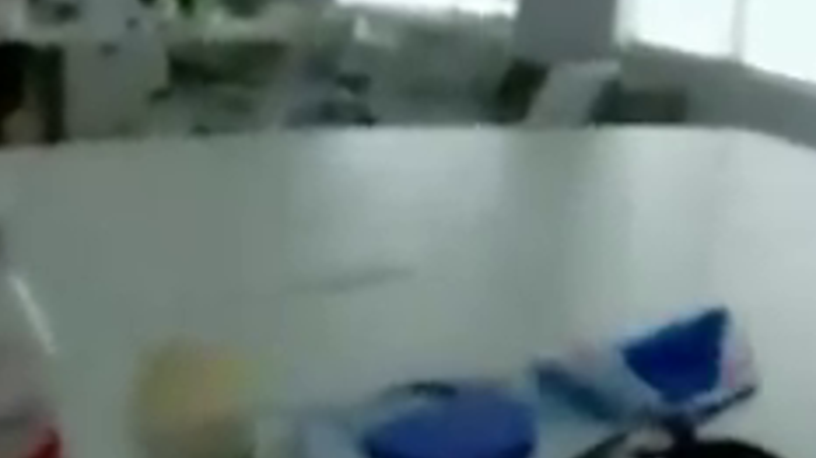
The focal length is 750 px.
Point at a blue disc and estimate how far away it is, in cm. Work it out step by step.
Location: (460, 431)
Edges: (365, 433), (534, 433)
Size in pixels = 534 - 365 = 169 px
True size ≈ 10.1 cm
Distance from the camera = focal length × true size / size in pixels = 750 × 10.1 / 169 = 44.8 cm
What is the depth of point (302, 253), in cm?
72.3
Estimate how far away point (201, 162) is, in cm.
103.2
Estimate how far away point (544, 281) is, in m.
0.702
